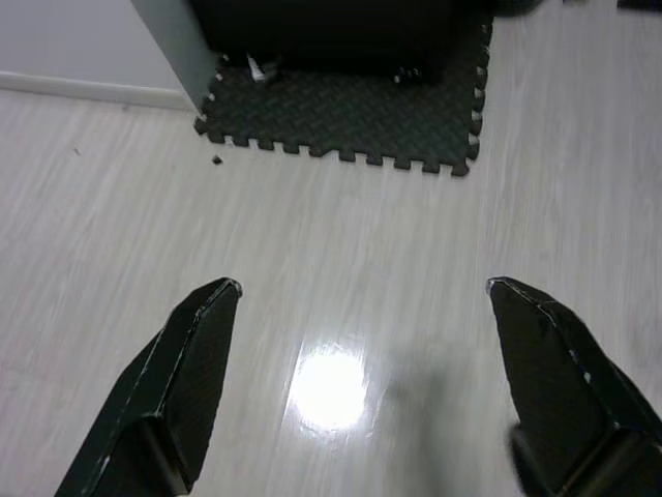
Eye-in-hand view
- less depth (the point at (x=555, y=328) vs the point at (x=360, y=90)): The point at (x=555, y=328).
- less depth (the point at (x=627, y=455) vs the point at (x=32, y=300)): The point at (x=627, y=455).
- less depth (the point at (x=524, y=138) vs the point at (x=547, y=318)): The point at (x=547, y=318).
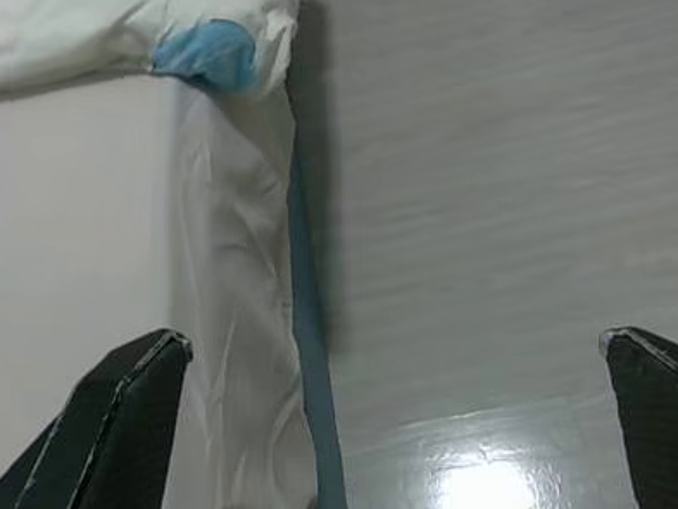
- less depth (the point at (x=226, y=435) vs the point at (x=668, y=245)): The point at (x=226, y=435).
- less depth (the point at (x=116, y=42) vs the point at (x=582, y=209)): The point at (x=116, y=42).
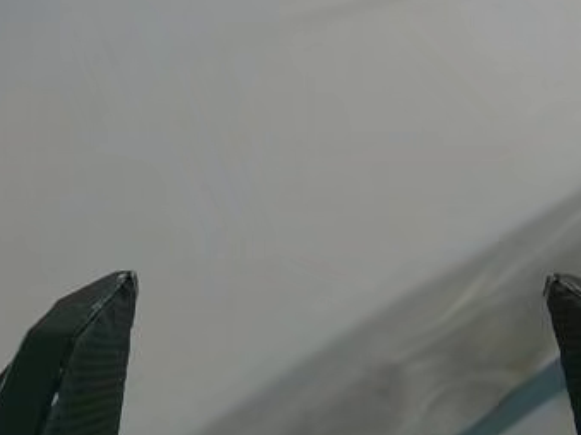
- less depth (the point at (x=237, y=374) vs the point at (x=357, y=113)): The point at (x=237, y=374).
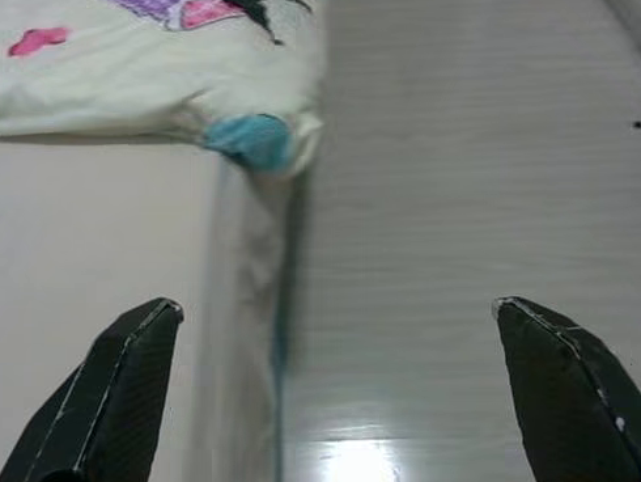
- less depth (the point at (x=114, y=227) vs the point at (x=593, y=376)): The point at (x=593, y=376).
